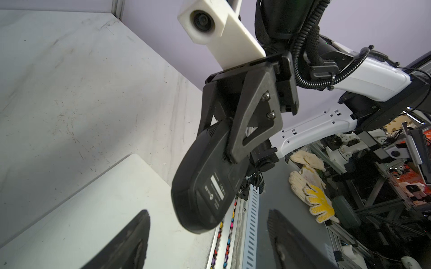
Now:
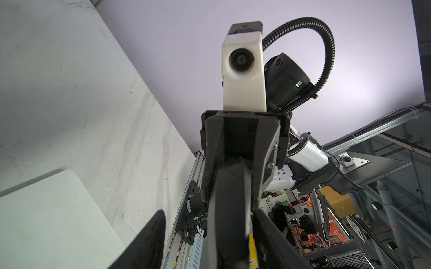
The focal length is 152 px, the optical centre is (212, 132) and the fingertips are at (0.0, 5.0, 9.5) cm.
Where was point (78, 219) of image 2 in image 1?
[148, 185]
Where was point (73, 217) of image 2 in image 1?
[144, 184]
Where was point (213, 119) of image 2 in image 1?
[208, 86]
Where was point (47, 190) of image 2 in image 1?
[124, 169]
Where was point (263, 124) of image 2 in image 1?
[249, 77]
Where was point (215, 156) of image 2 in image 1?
[205, 121]
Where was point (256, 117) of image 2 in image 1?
[247, 69]
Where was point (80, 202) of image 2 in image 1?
[147, 174]
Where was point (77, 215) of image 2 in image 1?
[146, 183]
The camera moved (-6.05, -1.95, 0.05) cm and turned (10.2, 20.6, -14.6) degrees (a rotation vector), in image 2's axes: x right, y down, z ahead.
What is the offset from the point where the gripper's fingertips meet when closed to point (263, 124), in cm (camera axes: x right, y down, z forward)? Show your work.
In image 1: (249, 77)
Lens distortion: small
Without the rotation = (249, 77) rotated by (-10.2, -20.6, 14.6) degrees = (202, 111)
Disparity in x = 202 - 263 = -61 px
Pixels from centre = 202 - 212 = -10 px
Depth = (focal length · move right - pixels from centre · move ahead) / disparity = (152 · (-6.05) - (-10) · 0.05) / (-61) = (-919.6 - (-0.5)) / (-61) = -919.1 / (-61) = 15.1 cm
Right of the camera ≈ 5.2 cm
Down from the camera ≈ -0.7 cm
From the fingertips = (right, down, depth) - fingertips = (5.2, -0.7, 15.1) - (0.0, 5.0, 9.5) = (5.2, -5.7, 5.6) cm
If I closed now, would that point be between the fingertips? no
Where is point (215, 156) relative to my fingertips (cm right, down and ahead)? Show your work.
In image 1: (205, 121)
Lens distortion: small
Without the rotation = (205, 121) rotated by (-10.2, -20.6, 14.6) degrees = (147, 139)
Disparity in x = 147 - 215 = -68 px
Pixels from centre = 147 - 212 = -65 px
Depth = (focal length · move right - pixels from centre · move ahead) / disparity = (152 · (-6.05) - (-65) · 0.05) / (-68) = (-919.6 - (-3.25)) / (-68) = -916.35 / (-68) = 13.5 cm
Right of the camera = (x - centre x) · depth / focal length = (215 - 212) · 13.5 / 152 = 0.3 cm
Down from the camera = (y - centre y) · depth / focal length = (156 - 132) · 13.5 / 152 = 2.1 cm
From the fingertips = (right, down, depth) - fingertips = (0.3, 2.1, 13.5) - (0.0, 5.0, 9.5) = (0.3, -2.9, 4.0) cm
If I closed now, would that point be between the fingertips? no
